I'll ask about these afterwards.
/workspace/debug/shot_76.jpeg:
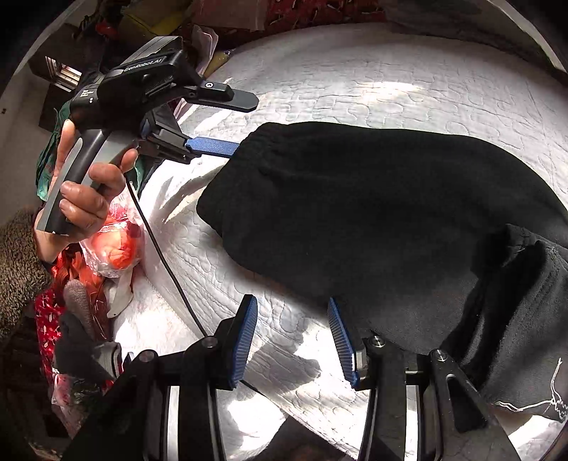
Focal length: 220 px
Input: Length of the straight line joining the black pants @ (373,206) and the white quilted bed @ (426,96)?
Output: 0.167 m
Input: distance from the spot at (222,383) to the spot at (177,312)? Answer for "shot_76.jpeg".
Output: 0.320 m
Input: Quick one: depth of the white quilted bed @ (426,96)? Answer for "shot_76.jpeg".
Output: 0.171 m
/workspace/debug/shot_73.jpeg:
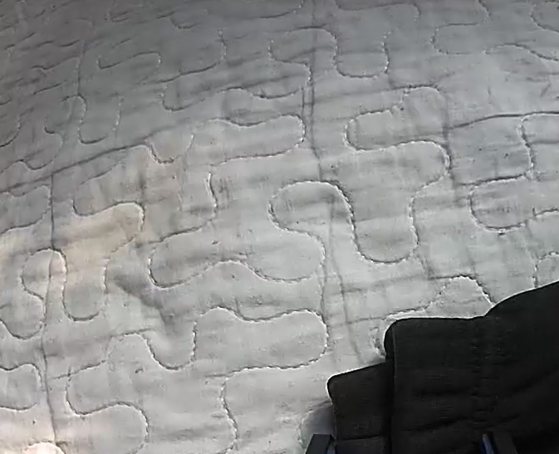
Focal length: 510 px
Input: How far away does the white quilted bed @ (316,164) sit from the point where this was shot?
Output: 0.156 m
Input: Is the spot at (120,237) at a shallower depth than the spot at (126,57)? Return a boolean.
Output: true
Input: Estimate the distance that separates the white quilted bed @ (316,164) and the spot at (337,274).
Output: 0.036 m
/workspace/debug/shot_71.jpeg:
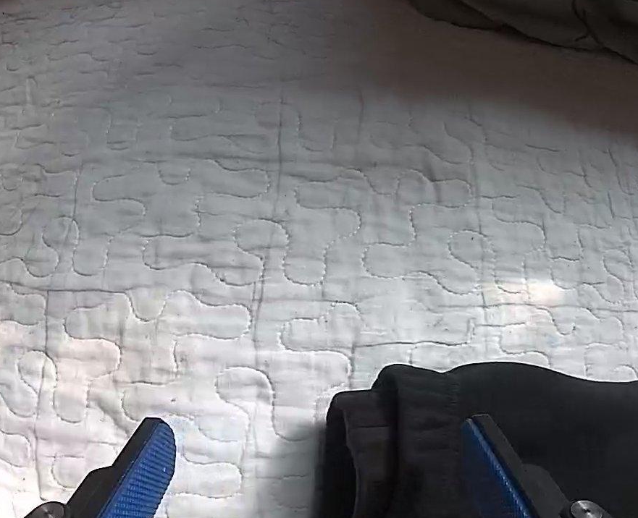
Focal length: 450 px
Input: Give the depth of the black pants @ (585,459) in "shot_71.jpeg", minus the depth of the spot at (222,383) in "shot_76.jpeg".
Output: 0.077 m
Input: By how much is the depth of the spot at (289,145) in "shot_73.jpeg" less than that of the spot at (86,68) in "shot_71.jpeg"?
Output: 0.053 m
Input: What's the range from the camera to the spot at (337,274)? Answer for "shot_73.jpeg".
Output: 0.141 m
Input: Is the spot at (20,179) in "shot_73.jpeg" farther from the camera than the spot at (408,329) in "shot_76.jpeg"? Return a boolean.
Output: true
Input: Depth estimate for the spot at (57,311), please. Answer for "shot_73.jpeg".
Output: 0.159 m
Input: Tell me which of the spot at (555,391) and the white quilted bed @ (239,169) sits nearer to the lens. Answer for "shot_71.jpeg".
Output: the spot at (555,391)
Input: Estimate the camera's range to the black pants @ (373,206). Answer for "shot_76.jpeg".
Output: 0.164 m
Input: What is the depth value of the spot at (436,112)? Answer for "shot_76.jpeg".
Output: 0.163 m
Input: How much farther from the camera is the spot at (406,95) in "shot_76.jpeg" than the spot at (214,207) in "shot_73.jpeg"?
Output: 0.026 m
